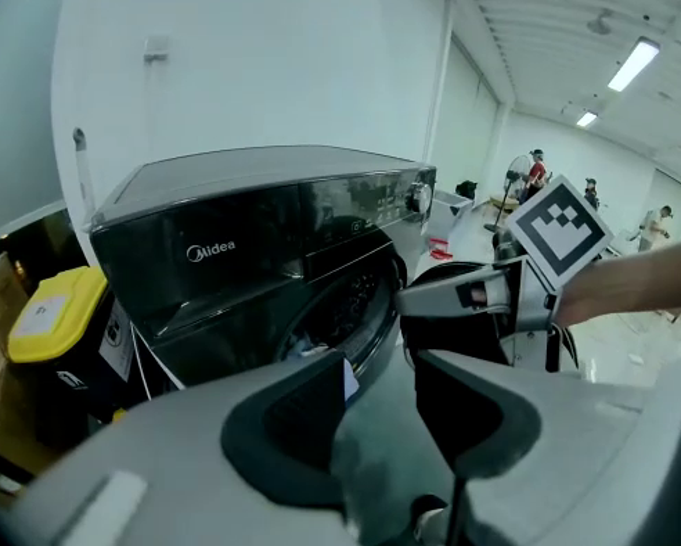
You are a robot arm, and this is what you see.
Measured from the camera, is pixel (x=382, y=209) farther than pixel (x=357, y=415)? no
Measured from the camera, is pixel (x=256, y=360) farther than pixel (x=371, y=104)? no
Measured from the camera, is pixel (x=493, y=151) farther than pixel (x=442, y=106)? yes
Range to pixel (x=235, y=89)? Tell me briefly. The camera is separated from pixel (x=235, y=89) by 60.4 centimetres.
